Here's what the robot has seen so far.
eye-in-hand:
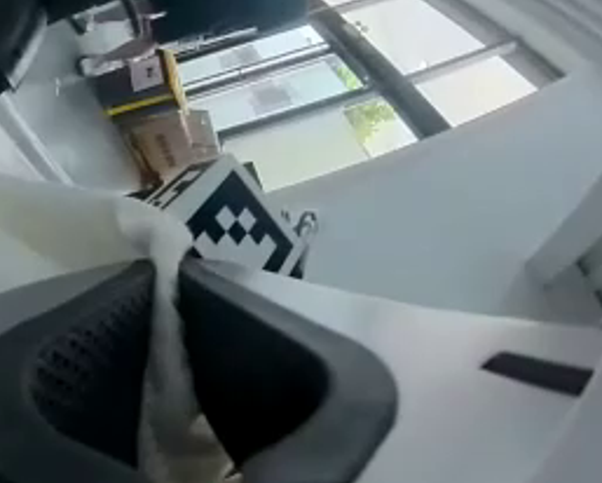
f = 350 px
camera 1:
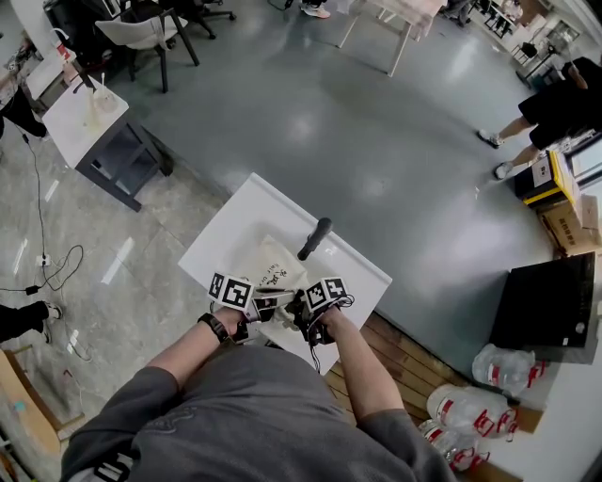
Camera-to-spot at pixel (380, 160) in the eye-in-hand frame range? 278 centimetres
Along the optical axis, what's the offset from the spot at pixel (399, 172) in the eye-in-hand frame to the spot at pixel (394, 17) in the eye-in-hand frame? 142 centimetres
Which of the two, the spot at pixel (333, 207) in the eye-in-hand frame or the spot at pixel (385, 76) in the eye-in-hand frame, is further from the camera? The spot at pixel (385, 76) in the eye-in-hand frame
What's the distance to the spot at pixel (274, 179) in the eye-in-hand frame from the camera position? 315 centimetres
